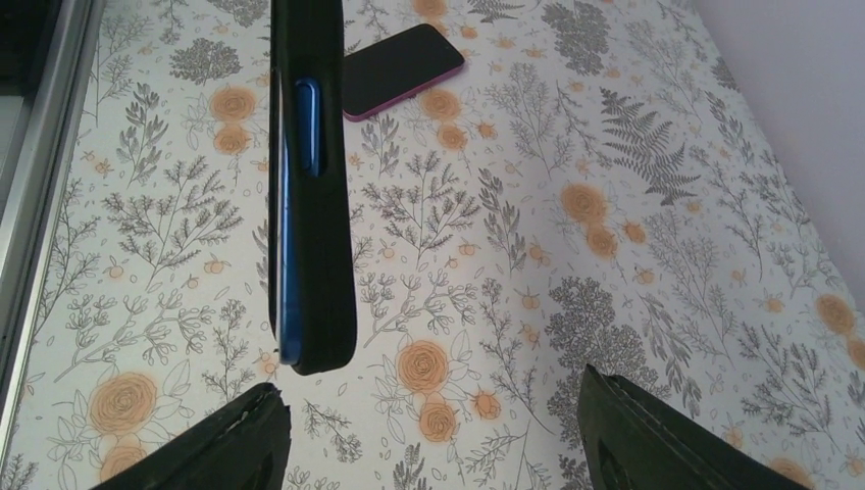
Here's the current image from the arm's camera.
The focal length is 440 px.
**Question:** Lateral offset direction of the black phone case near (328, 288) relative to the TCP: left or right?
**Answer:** Hmm, left.

